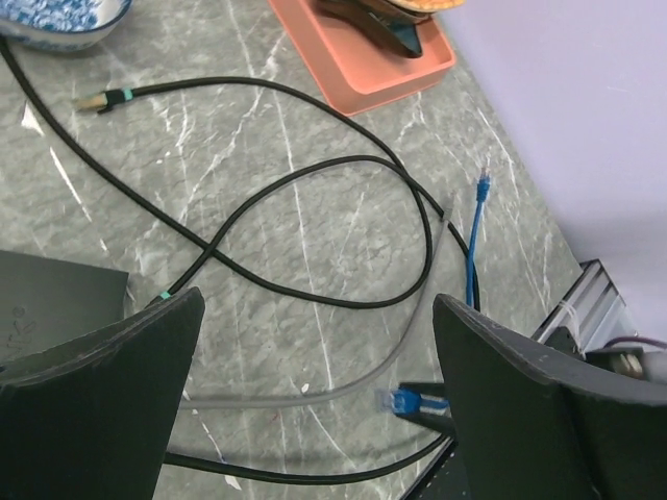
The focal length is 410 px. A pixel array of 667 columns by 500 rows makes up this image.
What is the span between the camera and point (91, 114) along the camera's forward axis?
31.9cm

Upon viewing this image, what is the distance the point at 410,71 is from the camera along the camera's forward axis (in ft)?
1.74

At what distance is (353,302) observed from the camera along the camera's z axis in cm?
39.2

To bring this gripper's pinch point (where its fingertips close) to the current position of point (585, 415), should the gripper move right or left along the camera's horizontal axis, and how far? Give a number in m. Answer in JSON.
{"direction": "right", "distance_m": 0.043}

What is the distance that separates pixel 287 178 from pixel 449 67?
317 millimetres

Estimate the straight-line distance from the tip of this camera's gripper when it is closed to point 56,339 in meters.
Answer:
0.19

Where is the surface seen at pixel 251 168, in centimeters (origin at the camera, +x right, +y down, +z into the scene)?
(-7.5, -7.9, 38.1)

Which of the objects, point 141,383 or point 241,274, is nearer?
point 141,383

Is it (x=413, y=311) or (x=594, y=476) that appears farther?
(x=413, y=311)

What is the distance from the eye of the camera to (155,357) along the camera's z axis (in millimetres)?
112

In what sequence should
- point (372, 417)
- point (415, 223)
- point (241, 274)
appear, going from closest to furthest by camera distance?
point (241, 274)
point (372, 417)
point (415, 223)

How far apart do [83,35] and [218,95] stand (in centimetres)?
12.2

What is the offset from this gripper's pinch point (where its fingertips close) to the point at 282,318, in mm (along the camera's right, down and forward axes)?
(-37, 39, 205)

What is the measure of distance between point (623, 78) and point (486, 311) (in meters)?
0.38

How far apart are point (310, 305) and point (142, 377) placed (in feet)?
0.88

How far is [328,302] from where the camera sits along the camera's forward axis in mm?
379

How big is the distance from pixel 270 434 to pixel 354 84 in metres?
0.35

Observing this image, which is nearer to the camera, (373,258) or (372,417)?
(372,417)

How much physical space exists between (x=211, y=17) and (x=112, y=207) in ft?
0.76

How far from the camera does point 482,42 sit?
26.05 inches

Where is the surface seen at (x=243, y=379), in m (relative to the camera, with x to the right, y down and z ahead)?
(-0.070, 0.100, 0.322)

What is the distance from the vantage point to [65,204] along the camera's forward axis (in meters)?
0.29

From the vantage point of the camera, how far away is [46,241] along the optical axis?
0.28 m

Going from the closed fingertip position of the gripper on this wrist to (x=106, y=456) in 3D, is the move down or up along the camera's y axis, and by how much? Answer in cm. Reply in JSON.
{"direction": "down", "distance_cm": 2.7}

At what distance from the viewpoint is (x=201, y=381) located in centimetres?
30.5

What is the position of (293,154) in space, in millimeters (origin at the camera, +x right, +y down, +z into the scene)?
(-39, -99, 412)

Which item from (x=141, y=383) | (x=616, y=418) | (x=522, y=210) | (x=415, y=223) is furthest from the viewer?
(x=522, y=210)
